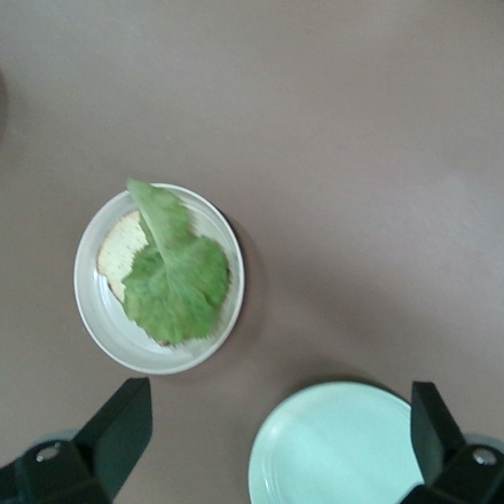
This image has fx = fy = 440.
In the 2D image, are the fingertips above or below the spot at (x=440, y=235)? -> below
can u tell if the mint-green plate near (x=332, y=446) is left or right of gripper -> right
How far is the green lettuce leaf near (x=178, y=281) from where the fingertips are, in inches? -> 12 in
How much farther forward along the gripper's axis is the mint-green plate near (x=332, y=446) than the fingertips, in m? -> 0.25 m
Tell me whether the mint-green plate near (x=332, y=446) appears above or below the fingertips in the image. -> below
